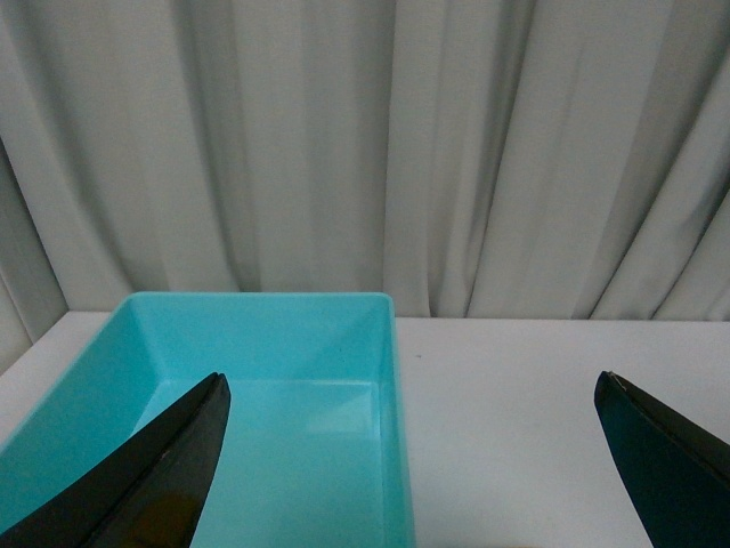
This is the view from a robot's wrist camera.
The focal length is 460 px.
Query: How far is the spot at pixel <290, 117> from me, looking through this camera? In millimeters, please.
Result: 424
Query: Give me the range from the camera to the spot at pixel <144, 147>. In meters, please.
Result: 0.436
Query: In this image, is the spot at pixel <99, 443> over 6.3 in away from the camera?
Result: Yep
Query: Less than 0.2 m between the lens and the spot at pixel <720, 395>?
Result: Nope
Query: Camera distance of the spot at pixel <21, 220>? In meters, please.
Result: 0.475
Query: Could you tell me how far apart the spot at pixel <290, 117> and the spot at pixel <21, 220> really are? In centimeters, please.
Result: 31.0
